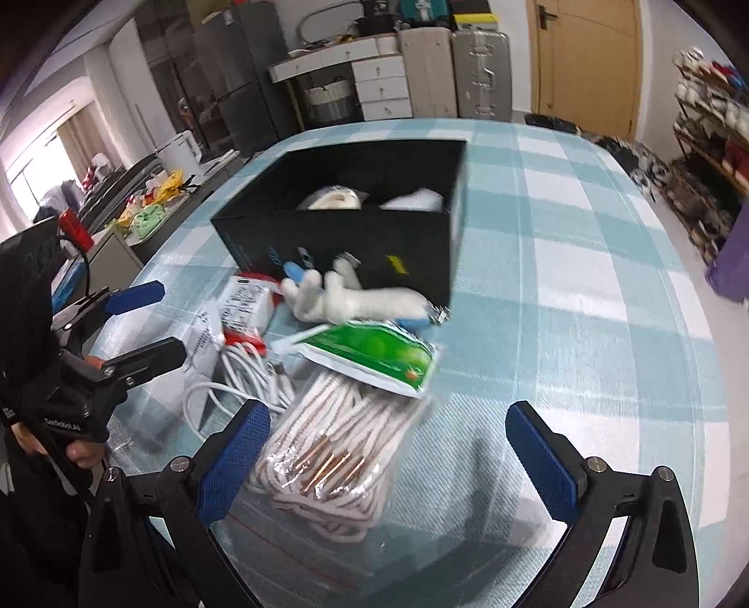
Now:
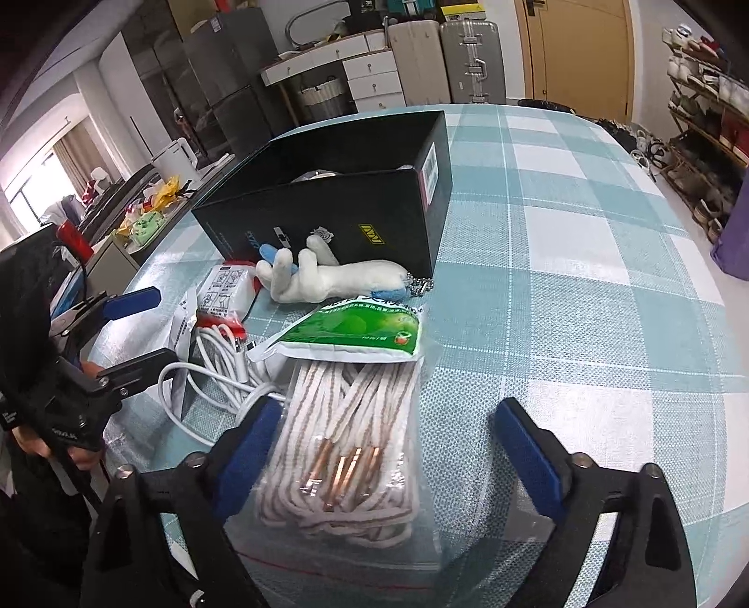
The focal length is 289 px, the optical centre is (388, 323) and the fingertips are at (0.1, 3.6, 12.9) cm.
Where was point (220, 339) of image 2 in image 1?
[247, 358]
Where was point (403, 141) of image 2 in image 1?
[425, 166]
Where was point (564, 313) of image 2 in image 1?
[567, 347]
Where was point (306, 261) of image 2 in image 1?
[333, 284]
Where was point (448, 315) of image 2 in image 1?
[462, 344]
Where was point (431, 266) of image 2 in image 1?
[449, 296]
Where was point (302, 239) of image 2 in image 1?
[326, 261]
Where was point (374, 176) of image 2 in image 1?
[406, 213]
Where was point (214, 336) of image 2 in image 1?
[240, 354]
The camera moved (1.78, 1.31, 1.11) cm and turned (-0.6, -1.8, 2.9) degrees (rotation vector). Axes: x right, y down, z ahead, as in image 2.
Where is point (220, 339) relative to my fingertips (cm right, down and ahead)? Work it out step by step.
Same point in image 1: (247, 358)
Lens distortion: too large to triangulate
Depth ≈ 13.9 cm
Right of the camera ≈ -9.2 cm
Down from the camera ≈ 0.8 cm
Offset = (right, down, depth) - fingertips = (-9.2, 0.8, 13.9) - (0.1, 3.6, 12.9) = (-9.3, -2.8, 1.0) cm
Is that point where the fingertips would close? no
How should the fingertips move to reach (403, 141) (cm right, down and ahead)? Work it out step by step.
Same point in image 1: (425, 166)
Lens distortion: large, but it has little effect on this depth
Corrected for the turn = (425, 166) rotated by (0.6, 1.8, -2.9) degrees = (426, 159)
Disparity in x = 426 - 403 = 23 px
Pixels from centre = 426 - 388 = 38 px
Depth = (focal length · move right - pixels from centre · move ahead) / disparity = (289 · 1.78 - 38 · 1.11) / 23 = (514.42 - 42.18) / 23 = 472.24 / 23 = 20.5 cm
Right of the camera ≈ 1.3 cm
Down from the camera ≈ -15.3 cm
Offset = (right, down, depth) - fingertips = (1.3, -15.3, 20.5) - (0.1, 3.6, 12.9) = (1.2, -18.9, 7.6) cm
Is that point where the fingertips would close? no
